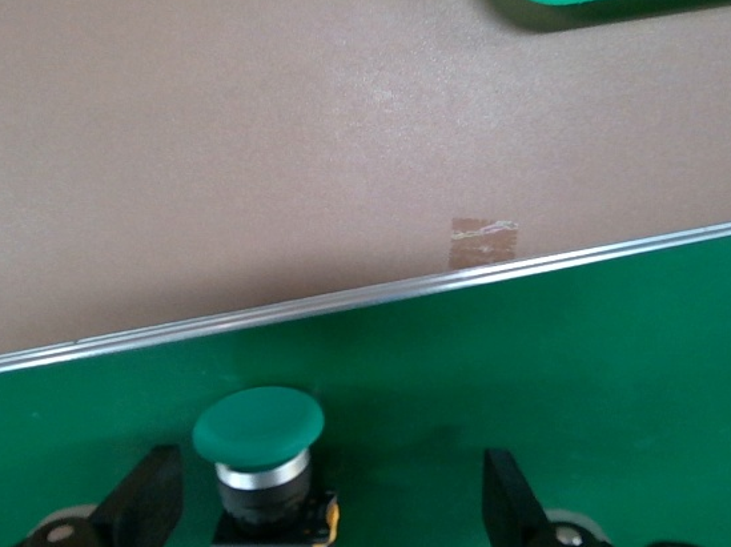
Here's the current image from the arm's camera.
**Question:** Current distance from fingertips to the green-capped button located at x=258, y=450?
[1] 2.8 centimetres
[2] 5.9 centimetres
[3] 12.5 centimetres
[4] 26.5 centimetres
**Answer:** 1

